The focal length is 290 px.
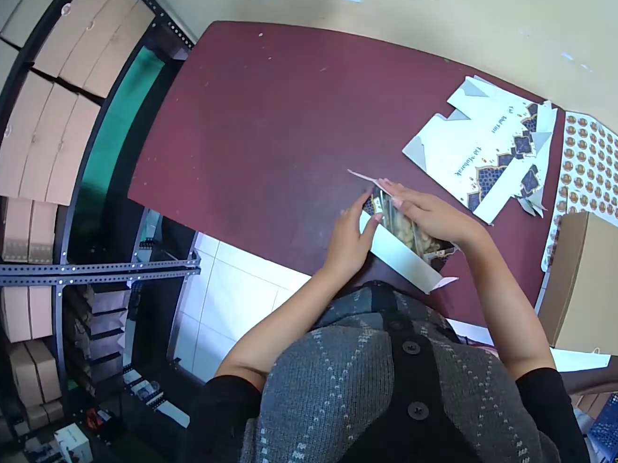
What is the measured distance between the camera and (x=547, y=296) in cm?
46.9

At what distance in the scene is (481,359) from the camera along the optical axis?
0.831 feet

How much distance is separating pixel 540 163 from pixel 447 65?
35.9 cm

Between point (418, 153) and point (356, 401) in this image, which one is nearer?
point (356, 401)

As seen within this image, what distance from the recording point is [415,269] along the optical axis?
451 millimetres

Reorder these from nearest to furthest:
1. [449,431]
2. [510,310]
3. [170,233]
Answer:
[449,431], [510,310], [170,233]

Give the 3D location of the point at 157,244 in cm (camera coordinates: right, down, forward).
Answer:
(-88.0, 8.2, 149.6)

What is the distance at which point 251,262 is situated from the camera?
1.476 m

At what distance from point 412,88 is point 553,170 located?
0.432m

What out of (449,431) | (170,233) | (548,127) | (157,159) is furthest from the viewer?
(170,233)

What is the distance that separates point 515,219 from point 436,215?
0.328m

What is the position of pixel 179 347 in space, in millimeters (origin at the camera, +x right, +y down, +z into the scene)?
(-869, 745, 1636)

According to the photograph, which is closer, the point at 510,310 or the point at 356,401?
the point at 356,401

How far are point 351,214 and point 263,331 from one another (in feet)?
0.766

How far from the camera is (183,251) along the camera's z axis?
4.669 ft

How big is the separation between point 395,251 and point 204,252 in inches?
52.89

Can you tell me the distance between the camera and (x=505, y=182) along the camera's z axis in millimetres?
550

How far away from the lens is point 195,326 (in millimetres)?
1557

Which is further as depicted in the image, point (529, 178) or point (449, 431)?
point (529, 178)

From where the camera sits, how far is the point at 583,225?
38.8cm

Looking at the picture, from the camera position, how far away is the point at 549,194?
1.717 ft

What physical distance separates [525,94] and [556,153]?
187 mm

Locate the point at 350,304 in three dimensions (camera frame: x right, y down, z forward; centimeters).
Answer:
(6.8, 12.8, 48.6)
